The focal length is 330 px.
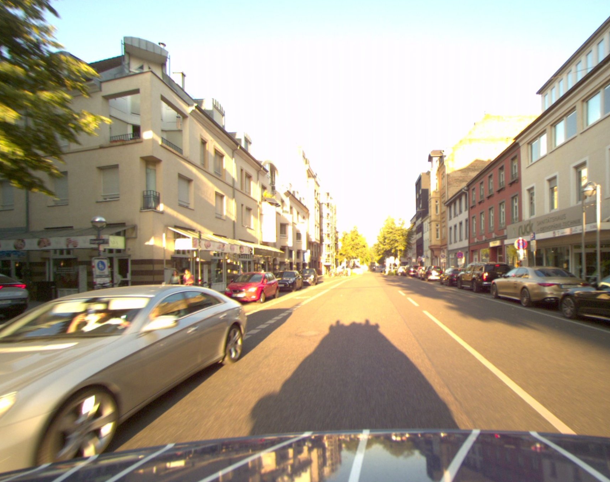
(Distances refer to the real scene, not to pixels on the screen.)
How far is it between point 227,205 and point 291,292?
24.1ft

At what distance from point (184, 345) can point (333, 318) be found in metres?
6.40

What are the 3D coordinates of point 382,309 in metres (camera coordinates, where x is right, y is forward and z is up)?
(2.86, 11.29, -2.48)

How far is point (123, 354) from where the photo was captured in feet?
11.5

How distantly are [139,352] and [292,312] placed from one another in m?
8.90

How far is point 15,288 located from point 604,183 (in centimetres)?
2221

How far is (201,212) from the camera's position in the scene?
67.3 feet

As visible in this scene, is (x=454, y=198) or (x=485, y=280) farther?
(x=454, y=198)

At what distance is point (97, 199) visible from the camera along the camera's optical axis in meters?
18.0

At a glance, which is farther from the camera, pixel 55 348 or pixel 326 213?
pixel 326 213

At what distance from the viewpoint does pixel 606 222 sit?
417 inches

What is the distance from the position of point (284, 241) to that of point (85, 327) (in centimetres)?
3217

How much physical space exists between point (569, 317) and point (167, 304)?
952cm

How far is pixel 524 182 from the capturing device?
19416 millimetres

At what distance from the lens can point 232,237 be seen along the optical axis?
24423 mm

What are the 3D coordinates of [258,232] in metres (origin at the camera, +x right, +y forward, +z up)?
(-3.66, 29.76, 0.66)

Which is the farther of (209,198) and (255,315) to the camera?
(209,198)

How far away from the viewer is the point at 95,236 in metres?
15.8

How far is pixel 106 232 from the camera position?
53.4ft

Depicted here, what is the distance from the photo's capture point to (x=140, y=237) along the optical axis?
16.5 meters

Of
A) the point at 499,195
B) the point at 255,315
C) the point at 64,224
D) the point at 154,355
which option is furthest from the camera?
the point at 499,195

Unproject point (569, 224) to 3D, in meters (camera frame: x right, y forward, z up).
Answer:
(11.80, 12.64, 0.82)

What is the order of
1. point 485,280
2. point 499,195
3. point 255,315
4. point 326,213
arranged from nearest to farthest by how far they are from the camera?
point 255,315, point 485,280, point 499,195, point 326,213
